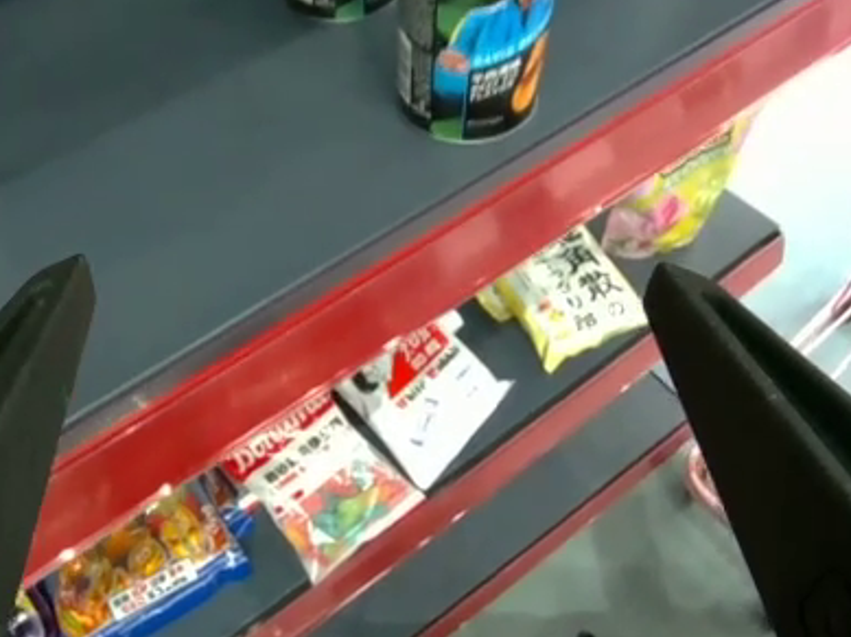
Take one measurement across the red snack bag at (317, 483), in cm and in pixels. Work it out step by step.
True size ≈ 10.7 cm
Edge pixels: (274, 519), (366, 444)
Size in the image = √((366 - 274)² + (519 - 444)²) = 119 px
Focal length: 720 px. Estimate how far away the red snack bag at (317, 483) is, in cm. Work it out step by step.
Distance = focal length · true size / size in the image = 720 · 10.7 / 119 = 64.7 cm
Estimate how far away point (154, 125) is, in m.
0.362
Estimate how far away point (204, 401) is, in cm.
28.6
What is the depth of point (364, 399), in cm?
68.3
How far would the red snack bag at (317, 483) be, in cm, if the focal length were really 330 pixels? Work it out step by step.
Distance = focal length · true size / size in the image = 330 · 10.7 / 119 = 29.7 cm
